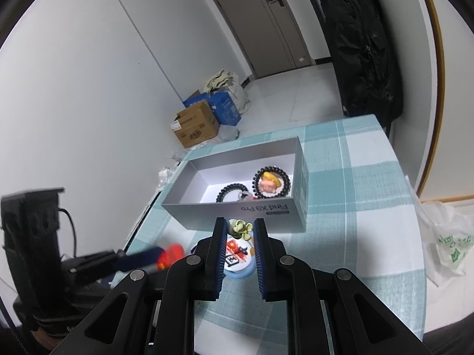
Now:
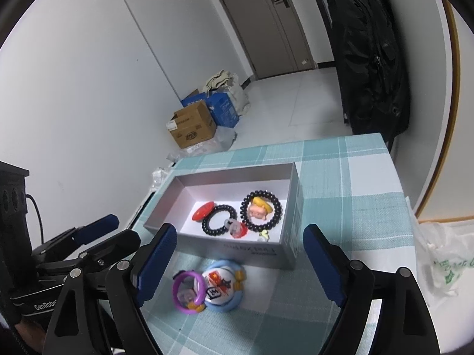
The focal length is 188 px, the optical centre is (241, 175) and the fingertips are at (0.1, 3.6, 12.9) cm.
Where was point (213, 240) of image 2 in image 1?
[231, 204]
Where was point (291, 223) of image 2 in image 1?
[299, 186]
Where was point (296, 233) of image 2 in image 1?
[304, 198]
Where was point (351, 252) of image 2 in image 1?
[355, 212]
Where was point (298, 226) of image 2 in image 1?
[306, 192]
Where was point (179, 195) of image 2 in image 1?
[193, 179]
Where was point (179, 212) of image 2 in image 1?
[193, 195]
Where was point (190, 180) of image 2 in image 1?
[202, 164]
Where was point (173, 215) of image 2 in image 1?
[187, 198]
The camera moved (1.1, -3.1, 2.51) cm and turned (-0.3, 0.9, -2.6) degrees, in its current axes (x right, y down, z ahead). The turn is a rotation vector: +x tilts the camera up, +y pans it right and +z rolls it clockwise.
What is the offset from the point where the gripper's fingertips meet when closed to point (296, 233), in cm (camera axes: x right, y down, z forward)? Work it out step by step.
Same point in image 1: (304, 198)
Lens distortion: too large to triangulate
Estimated depth ≈ 17.7 cm
Right of the camera ≈ 5.6 cm
Down from the camera ≈ 5.9 cm
Offset = (right, down, depth) - fingertips = (5.6, 5.9, 17.7) - (0.1, 3.6, 12.9) = (5.5, 2.3, 4.8) cm
Between the fingers? no
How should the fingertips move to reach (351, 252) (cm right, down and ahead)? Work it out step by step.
Same point in image 1: (355, 212)
Lens distortion: too large to triangulate
Estimated depth ≈ 15.0 cm
Right of the camera ≈ 10.9 cm
Down from the camera ≈ 7.6 cm
Offset = (right, down, depth) - fingertips = (10.9, 7.6, 15.0) - (0.1, 3.6, 12.9) = (10.8, 4.0, 2.1) cm
Between the fingers? no
